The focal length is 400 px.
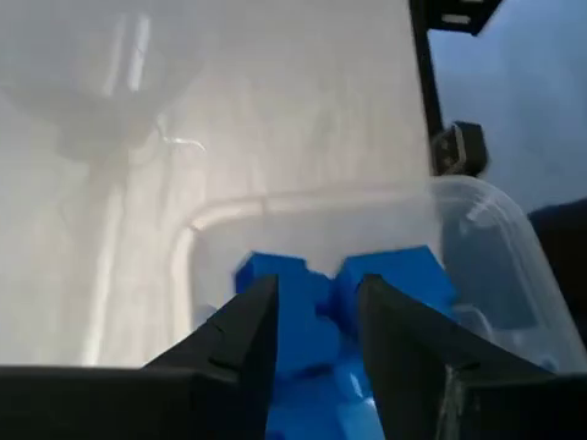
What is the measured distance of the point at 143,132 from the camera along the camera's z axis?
38.1 centimetres

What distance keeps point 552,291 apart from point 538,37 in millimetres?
1899

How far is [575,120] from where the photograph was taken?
1.537 m

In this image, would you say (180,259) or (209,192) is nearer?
(180,259)

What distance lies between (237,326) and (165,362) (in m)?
0.016

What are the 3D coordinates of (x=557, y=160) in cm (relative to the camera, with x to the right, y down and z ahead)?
(92.7, -20.9, 145.0)

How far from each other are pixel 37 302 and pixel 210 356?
317mm

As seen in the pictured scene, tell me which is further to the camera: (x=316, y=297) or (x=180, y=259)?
(x=316, y=297)

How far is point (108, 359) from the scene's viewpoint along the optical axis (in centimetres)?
29.9

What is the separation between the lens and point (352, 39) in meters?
0.467

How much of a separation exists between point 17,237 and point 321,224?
0.895ft

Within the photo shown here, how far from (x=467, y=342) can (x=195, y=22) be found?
0.472 m

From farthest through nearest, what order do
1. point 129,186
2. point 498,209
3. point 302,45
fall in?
point 302,45 > point 129,186 > point 498,209

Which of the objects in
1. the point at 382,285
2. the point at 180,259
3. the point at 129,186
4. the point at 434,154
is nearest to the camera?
the point at 382,285

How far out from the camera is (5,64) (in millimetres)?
389

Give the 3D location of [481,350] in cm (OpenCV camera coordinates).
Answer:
(3.0, 2.1, 6.5)

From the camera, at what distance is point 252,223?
20.5cm

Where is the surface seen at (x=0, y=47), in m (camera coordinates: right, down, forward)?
(-0.309, -0.183, 0.396)

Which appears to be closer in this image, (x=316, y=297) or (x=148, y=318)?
(x=316, y=297)

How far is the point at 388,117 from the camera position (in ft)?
1.405

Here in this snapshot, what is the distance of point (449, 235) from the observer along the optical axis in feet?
0.823

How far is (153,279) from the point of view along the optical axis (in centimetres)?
32.8

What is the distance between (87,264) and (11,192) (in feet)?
0.334
